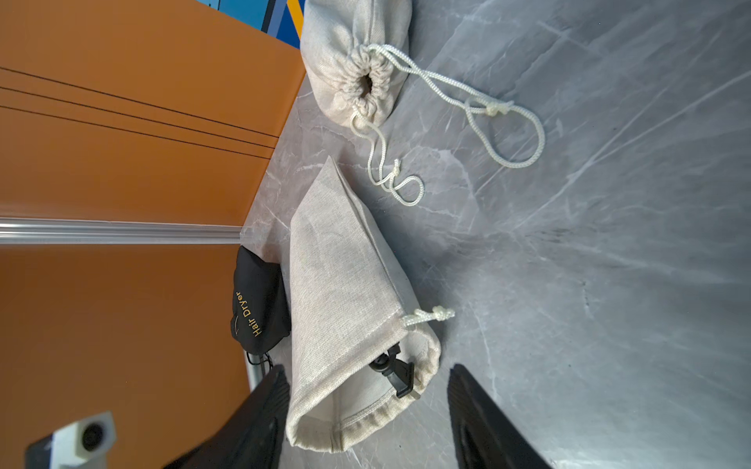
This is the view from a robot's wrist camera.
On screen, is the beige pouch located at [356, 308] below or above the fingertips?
Above
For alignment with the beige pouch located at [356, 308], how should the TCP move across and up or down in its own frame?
Left 1.0 cm and down 5.8 cm
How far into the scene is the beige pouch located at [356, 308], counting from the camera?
20.9 cm
